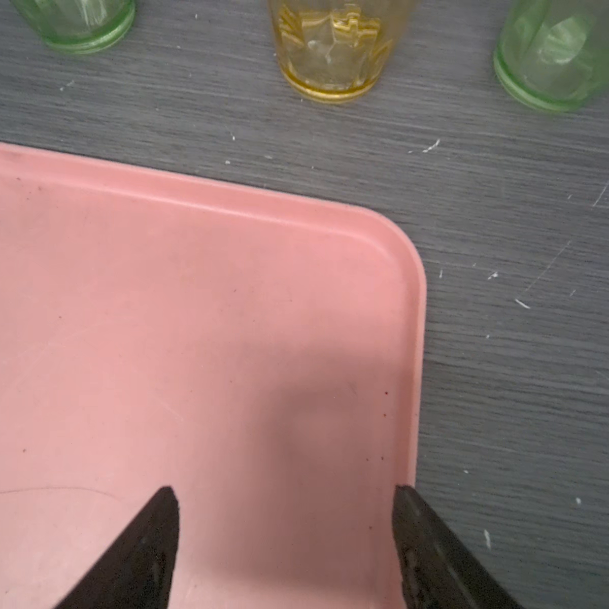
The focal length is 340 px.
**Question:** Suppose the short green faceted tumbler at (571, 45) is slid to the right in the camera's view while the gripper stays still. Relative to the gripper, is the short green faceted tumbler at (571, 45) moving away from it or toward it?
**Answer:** Away from it

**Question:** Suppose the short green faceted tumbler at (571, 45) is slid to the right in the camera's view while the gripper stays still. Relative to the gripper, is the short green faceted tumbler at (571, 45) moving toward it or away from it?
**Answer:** Away from it

